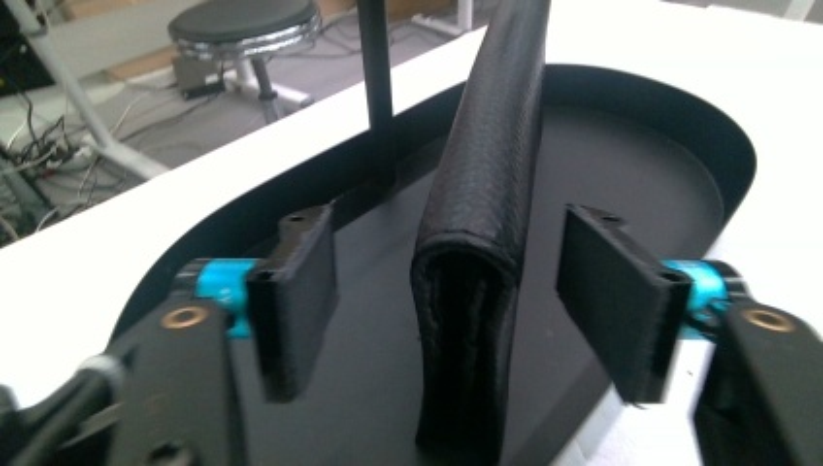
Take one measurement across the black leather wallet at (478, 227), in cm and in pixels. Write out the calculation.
True span ≈ 1.7 cm
Edge pixels: (422, 221), (526, 233)
Apparent span = √((526 − 422)² + (233 − 221)²) = 105 px
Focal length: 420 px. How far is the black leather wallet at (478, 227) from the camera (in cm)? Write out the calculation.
Depth = focal length × true span / apparent span = 420 × 1.7 / 105 = 6.8 cm
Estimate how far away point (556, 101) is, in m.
0.272
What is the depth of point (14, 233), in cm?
115.6
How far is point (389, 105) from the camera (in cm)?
19.9
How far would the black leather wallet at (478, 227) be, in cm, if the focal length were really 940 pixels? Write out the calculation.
Depth = focal length × true span / apparent span = 940 × 1.7 / 105 = 15.2 cm
